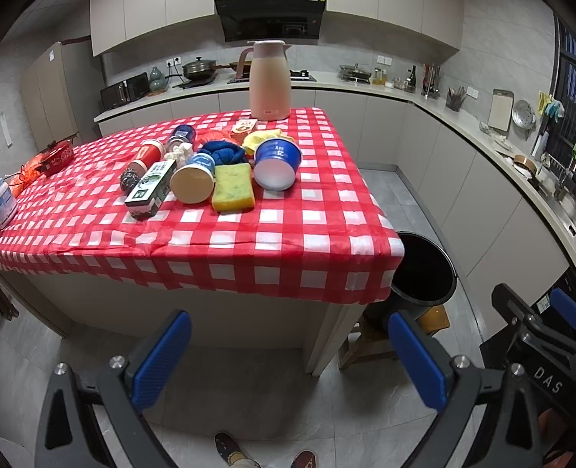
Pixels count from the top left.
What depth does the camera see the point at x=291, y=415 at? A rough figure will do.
781 mm
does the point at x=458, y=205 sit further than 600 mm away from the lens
yep
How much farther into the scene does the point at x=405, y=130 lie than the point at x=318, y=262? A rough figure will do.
1513 mm
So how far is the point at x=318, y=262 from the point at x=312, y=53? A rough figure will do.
2345 mm
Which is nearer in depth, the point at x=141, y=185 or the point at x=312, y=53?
the point at x=141, y=185
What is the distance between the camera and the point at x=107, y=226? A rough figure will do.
333 mm
